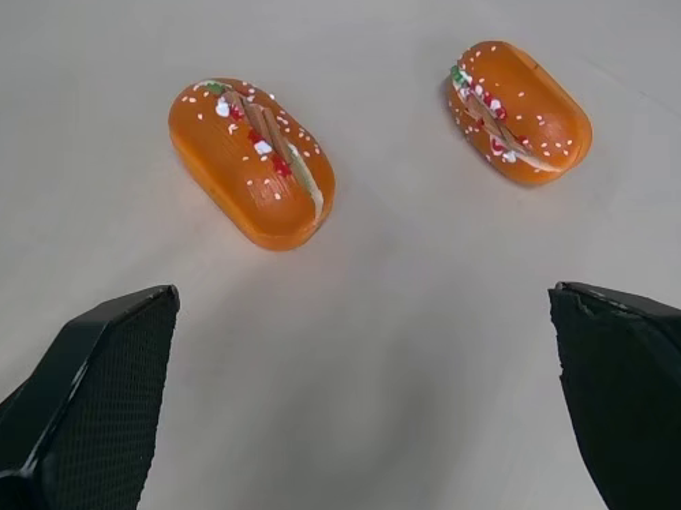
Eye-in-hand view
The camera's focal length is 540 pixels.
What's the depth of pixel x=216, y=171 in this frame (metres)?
0.20 m, roughly.
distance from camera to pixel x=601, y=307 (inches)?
3 in or so.
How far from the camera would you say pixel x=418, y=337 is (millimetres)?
I'd say 198 mm.
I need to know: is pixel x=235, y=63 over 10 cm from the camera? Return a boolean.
true
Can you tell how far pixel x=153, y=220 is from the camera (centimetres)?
21 cm, roughly.
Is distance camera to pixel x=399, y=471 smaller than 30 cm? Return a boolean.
true
